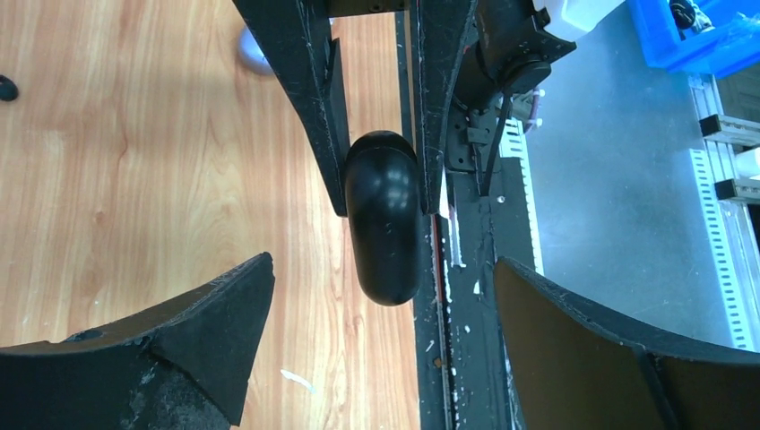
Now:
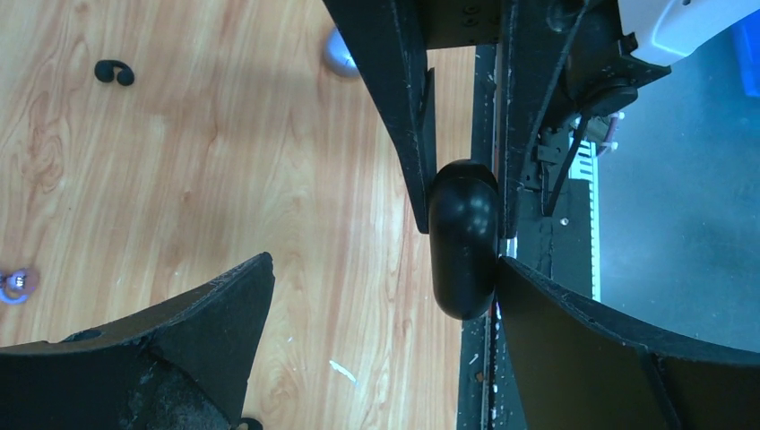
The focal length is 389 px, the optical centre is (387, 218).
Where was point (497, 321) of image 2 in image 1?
[448, 305]
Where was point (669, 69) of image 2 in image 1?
[574, 44]
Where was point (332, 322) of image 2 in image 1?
[278, 329]
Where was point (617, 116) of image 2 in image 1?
[538, 94]
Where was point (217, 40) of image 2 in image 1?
[115, 45]
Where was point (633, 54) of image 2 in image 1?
[546, 29]
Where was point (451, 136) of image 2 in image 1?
[380, 126]
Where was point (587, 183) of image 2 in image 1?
[518, 160]
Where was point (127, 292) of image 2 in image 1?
[38, 331]
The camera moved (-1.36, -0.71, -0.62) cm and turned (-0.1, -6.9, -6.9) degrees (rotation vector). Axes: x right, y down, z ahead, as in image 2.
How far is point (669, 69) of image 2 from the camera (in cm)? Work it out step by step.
In image 1: (574, 44)
Lens distortion: small
Corrected for the turn = (574, 44) rotated by (0.1, 6.9, 6.9) degrees = (657, 59)
Disparity in x = 657 - 669 = -12 px
Pixels from centre = 657 - 387 = 270 px
Depth = (focal length · move right - pixels from centre · move ahead) / disparity = (389 · (-1.36) - 270 · (-0.62)) / (-12) = (-529.04 - (-167.4)) / (-12) = -361.64 / (-12) = 30.1 cm
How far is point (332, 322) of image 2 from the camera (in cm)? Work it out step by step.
In image 1: (278, 329)
Lens distortion: small
Corrected for the turn = (278, 329) rotated by (0.1, 6.9, 6.9) degrees = (315, 314)
Disparity in x = 315 - 332 = -17 px
Pixels from centre = 315 - 387 = -72 px
Depth = (focal length · move right - pixels from centre · move ahead) / disparity = (389 · (-1.36) - (-72) · (-0.62)) / (-17) = (-529.04 - 44.64) / (-17) = -573.68 / (-17) = 33.7 cm
